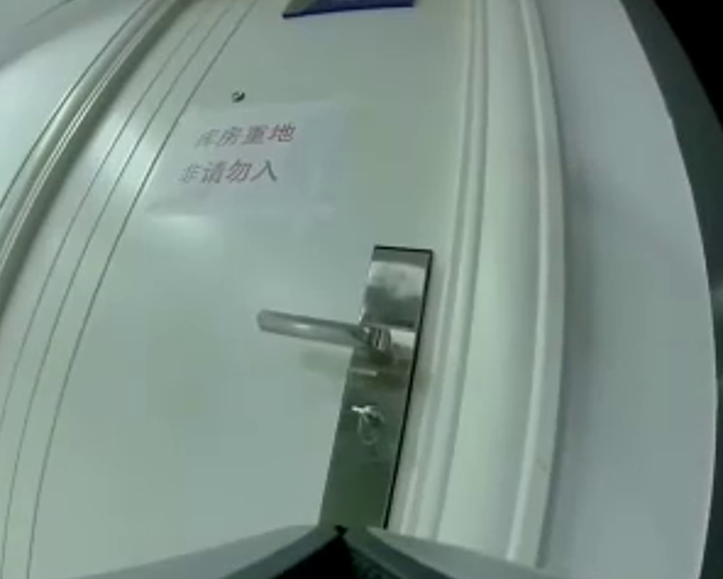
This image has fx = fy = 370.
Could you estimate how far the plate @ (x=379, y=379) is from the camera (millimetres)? 365 millimeters
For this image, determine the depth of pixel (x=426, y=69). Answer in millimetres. 569 millimeters
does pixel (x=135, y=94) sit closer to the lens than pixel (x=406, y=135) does no
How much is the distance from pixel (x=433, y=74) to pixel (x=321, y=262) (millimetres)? 374 millimeters
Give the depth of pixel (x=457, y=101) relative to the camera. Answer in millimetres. 523 millimeters
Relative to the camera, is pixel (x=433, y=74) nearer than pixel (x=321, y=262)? no
